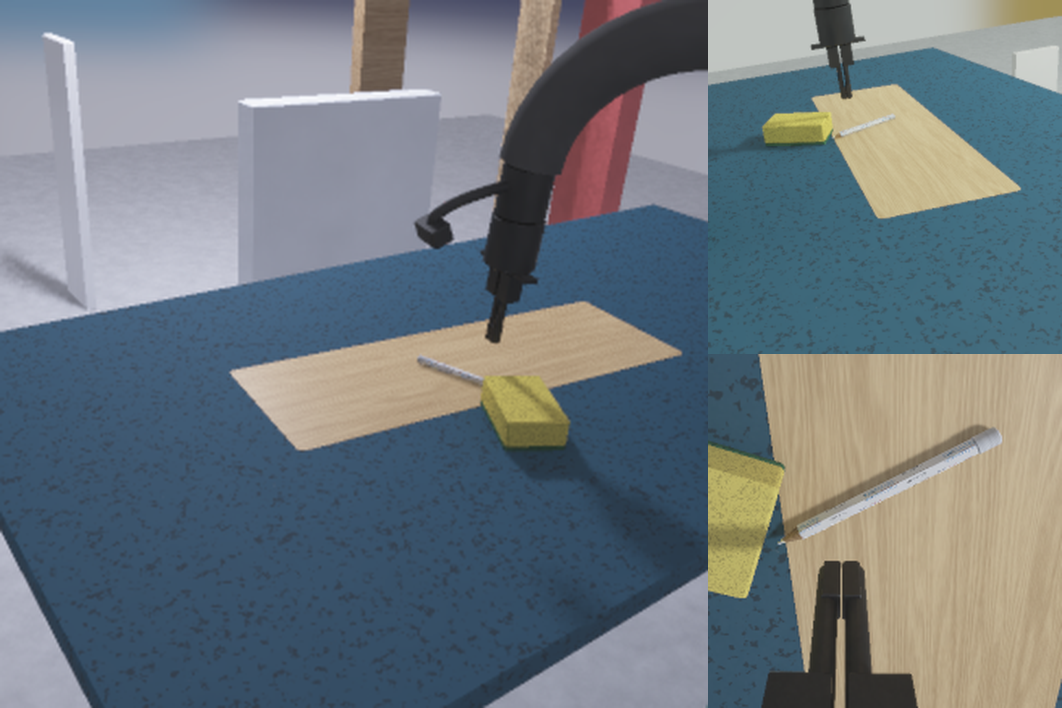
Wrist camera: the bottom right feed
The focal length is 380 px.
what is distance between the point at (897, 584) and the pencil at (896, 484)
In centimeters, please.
Approx. 8.2 centimeters
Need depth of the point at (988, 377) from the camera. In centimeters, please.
Approx. 21.2 centimeters
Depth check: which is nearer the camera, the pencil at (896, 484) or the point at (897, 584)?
The pencil at (896, 484)
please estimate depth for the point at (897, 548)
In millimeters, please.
Approx. 260 millimeters
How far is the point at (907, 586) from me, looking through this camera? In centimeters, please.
Approx. 27.6 centimeters
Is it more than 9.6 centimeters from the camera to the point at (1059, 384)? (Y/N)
Y
